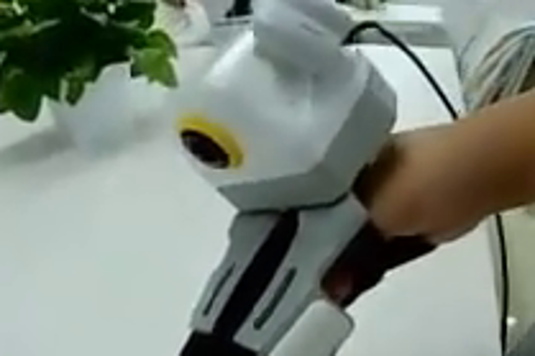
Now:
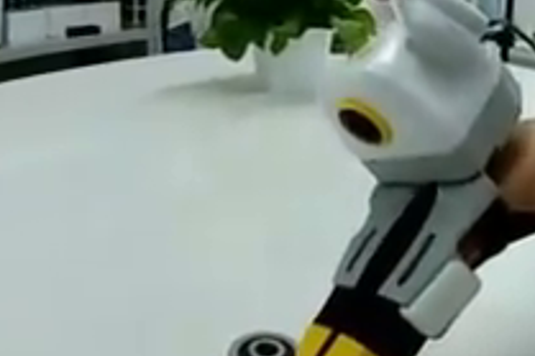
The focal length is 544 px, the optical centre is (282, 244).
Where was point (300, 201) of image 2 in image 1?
[147, 295]
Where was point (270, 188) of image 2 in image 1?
[107, 285]
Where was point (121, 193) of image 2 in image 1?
out of view
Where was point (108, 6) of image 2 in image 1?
out of view
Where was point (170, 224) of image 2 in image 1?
out of view
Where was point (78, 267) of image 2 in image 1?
out of view
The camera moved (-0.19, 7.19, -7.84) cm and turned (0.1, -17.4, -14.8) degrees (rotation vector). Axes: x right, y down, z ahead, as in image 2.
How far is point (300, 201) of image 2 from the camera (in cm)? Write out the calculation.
Match in image 1: (147, 295)
Lens distortion: small
Corrected for the turn = (147, 295) rotated by (-0.1, 17.4, 14.8) degrees = (305, 280)
Shift in y = 280 - 201 = 79 px
Pixels from centre = 280 - 244 = 36 px
Depth = (focal length * move down - pixels from centre * move ahead) / shift = (544 * 7.19 - 36 * (-7.84)) / 79 = (3911.36 - (-282.24)) / 79 = 4193.6 / 79 = 53.1 cm
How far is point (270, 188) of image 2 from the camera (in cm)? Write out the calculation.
Match in image 1: (107, 285)
Lens distortion: too large to triangulate
Depth by eye: about 54.8 cm
